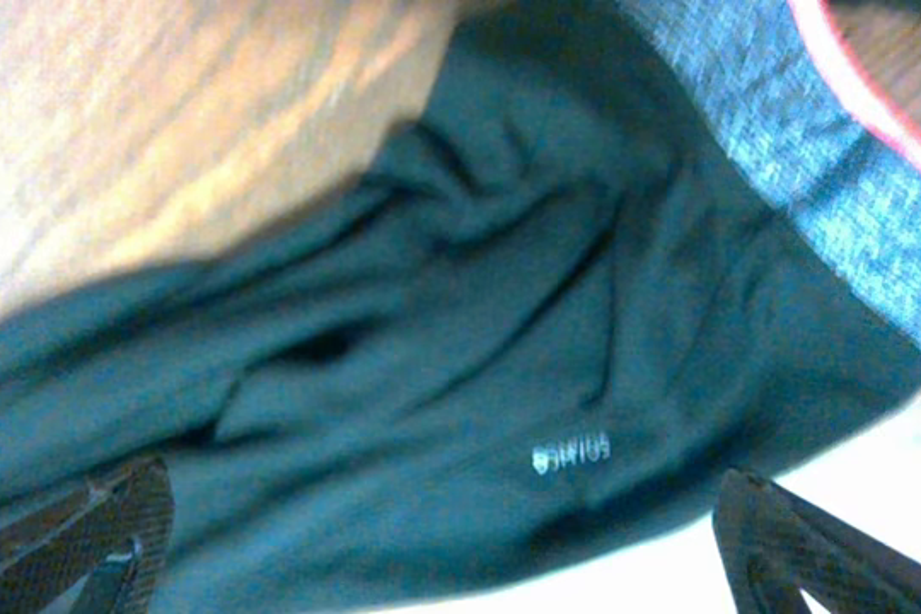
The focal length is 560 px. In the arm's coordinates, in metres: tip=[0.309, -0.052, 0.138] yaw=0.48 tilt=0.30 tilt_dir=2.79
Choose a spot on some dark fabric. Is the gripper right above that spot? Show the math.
Dark fabric: pixel (451, 391)
Spot straight below the gripper: (516, 313)
Error right in the image ≈ -0.028 m
Error up in the image ≈ -0.039 m
Image right, in the arm's axes = (cos(yaw), sin(yaw)) = (cos(0.48), sin(0.48)) = (0.887, 0.462)
Image up, in the arm's axes = (-sin(yaw), cos(yaw)) = (-0.462, 0.887)
Move = error right · image right + error up · image up = -0.028 · (0.887, 0.462) + (-0.039) · (-0.462, 0.887) = (-0.007, -0.048) m
Goal = tip + move = (0.309, -0.052) + (-0.007, -0.048) = (0.302, -0.100) m
Length of the move = √((-0.007)² + (-0.048)²) = 0.049 m
Lined up (within 0.02 m)? 0.049 ≥ 0.02, so no
